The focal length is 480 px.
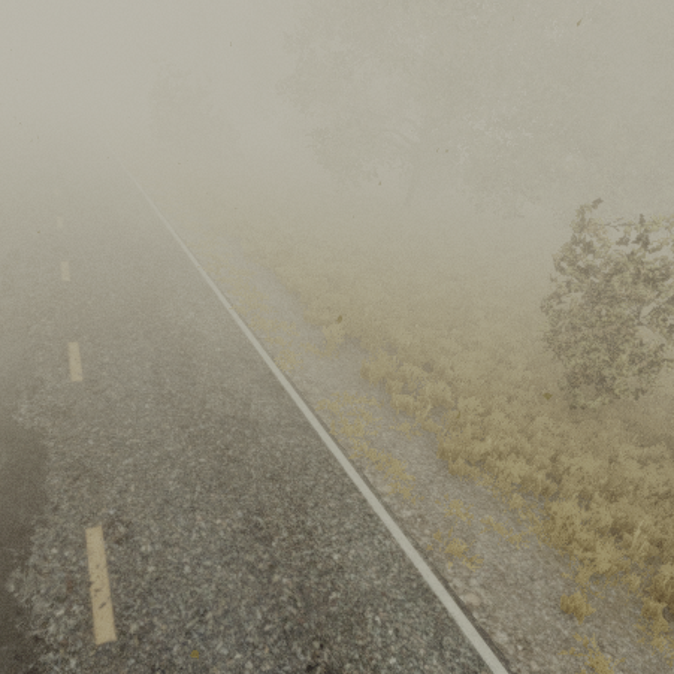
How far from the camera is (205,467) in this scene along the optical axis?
6716 millimetres

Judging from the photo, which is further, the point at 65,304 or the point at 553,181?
the point at 553,181

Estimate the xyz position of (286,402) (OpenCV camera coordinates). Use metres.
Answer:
(-0.94, 1.24, 8.73)

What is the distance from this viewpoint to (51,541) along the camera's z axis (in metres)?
5.18

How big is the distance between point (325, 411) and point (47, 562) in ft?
16.6

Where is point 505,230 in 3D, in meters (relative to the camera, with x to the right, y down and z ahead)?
(9.48, -5.81, 27.86)

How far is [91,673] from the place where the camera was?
13.1 ft

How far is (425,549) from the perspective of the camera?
624 centimetres

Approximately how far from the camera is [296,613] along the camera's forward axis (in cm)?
488

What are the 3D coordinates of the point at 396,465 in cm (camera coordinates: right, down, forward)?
(97, 210, 759)

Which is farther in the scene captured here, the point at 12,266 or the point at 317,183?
the point at 317,183

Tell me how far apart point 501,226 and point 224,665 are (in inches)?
1074

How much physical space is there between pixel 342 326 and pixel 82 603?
8.41 meters

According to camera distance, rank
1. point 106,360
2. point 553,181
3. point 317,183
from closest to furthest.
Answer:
point 106,360 < point 553,181 < point 317,183

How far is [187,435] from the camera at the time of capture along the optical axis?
7291 mm

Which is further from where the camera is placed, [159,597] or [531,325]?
[531,325]

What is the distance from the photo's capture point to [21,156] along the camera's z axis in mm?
26330

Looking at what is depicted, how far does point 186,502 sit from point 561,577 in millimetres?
5111

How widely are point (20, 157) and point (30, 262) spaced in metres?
17.3

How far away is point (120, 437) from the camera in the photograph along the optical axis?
699cm

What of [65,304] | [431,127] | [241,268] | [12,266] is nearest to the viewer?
[65,304]

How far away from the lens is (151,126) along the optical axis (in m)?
34.4

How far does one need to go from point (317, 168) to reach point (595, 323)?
33.6 metres
